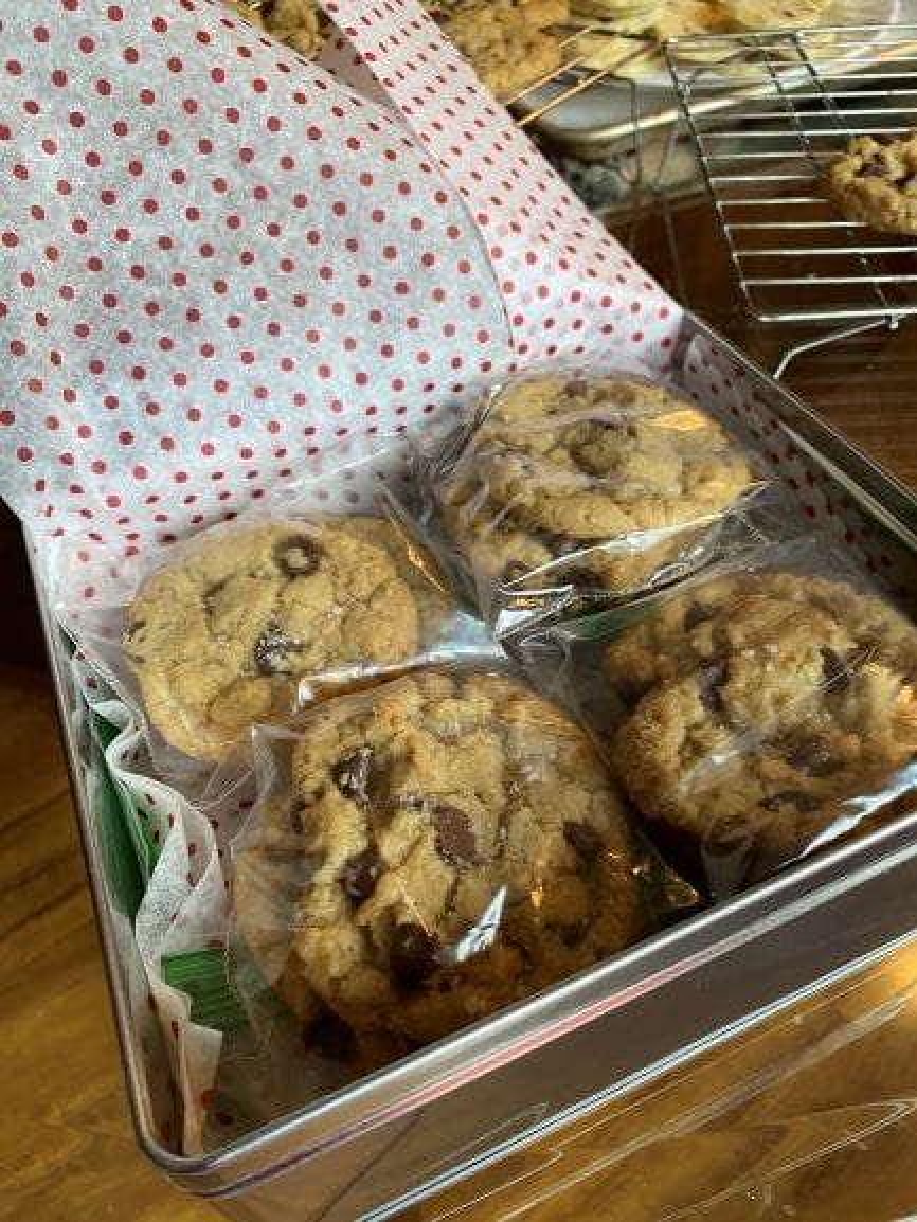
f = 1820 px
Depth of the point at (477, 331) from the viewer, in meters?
0.502 meters
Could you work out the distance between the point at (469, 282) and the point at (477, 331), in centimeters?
1.5 centimeters
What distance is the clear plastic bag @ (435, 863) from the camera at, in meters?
0.401 meters
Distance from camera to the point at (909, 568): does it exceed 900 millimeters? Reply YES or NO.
NO
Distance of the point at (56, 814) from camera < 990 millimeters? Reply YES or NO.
YES
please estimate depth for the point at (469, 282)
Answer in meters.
0.493 meters
